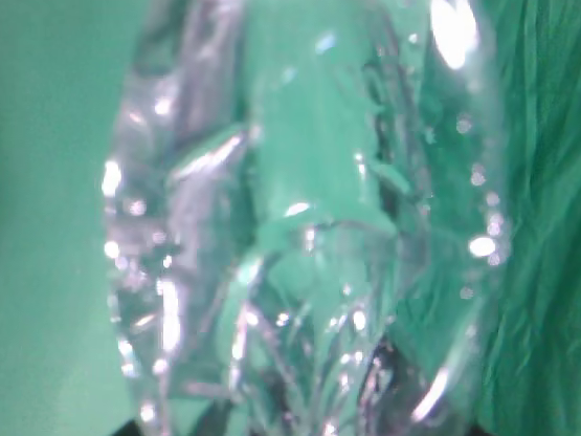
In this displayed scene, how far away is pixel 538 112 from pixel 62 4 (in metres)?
0.329

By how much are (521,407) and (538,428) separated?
17mm

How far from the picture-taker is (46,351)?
17.8 centimetres

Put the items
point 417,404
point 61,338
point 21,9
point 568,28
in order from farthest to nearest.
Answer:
1. point 568,28
2. point 61,338
3. point 21,9
4. point 417,404

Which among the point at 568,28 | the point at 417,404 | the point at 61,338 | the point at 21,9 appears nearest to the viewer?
the point at 417,404

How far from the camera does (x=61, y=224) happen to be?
17.3cm

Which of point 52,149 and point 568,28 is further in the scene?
point 568,28

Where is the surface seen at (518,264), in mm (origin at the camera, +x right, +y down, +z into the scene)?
(173, 35, 390)

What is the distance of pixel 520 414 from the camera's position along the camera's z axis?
396 millimetres

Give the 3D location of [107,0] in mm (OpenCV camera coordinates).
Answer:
(-61, -72, 170)

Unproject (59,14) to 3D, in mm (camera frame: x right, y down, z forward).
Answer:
(-71, -62, 157)

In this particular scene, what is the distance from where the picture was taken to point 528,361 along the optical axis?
391 mm

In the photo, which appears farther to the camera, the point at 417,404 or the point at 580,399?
the point at 580,399

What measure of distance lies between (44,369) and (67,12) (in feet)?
0.384

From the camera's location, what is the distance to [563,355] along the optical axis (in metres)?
0.378

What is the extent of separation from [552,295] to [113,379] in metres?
0.314

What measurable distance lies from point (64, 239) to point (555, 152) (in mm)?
335

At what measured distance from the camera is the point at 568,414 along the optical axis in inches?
14.87

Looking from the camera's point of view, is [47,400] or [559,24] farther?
[559,24]

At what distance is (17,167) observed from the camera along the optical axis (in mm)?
157

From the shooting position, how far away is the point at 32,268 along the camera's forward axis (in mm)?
168

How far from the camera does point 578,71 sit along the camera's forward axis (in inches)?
14.14

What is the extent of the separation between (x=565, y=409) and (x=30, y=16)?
409 mm
